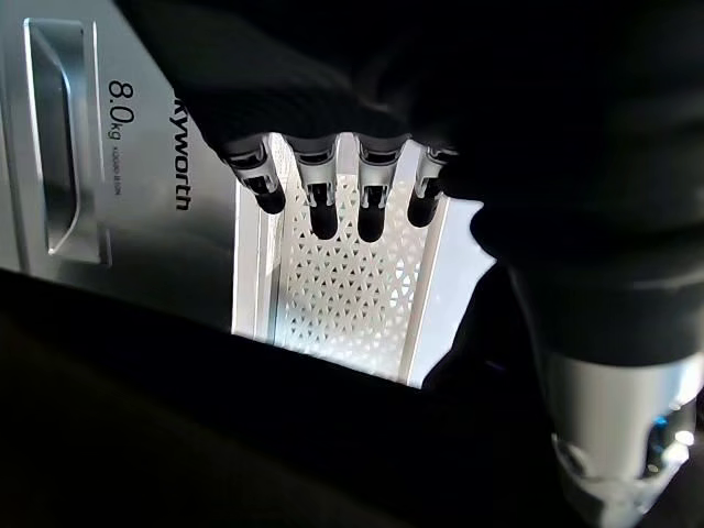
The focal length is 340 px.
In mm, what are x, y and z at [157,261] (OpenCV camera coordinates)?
(-144, -17, 248)

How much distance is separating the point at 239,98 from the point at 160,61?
22 mm

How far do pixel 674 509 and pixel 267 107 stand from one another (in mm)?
157

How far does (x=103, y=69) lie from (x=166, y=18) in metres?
0.205

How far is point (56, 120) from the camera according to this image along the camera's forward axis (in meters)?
0.218

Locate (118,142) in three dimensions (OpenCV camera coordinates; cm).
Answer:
(-15.5, -9.2, 22.2)

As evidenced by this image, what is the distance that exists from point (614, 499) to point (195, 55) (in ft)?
0.442

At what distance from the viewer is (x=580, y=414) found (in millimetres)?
78

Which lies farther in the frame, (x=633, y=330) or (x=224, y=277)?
(x=224, y=277)

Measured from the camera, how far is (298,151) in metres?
0.125

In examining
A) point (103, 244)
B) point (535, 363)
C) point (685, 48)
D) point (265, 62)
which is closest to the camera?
point (685, 48)

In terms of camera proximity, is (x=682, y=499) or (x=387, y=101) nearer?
(x=387, y=101)

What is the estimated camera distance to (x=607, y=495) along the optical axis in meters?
0.081

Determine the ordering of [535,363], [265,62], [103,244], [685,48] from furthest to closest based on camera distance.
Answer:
[103,244] → [535,363] → [265,62] → [685,48]

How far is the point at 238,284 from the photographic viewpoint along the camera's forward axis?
0.258 metres

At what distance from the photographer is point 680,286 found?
0.202ft

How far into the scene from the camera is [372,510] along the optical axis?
96 millimetres

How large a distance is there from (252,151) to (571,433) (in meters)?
0.127

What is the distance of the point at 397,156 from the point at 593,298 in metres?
0.102

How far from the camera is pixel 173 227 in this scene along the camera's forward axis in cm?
24.0

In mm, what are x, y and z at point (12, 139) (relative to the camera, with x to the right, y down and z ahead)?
(-227, -95, 222)

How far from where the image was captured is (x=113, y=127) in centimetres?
21.9
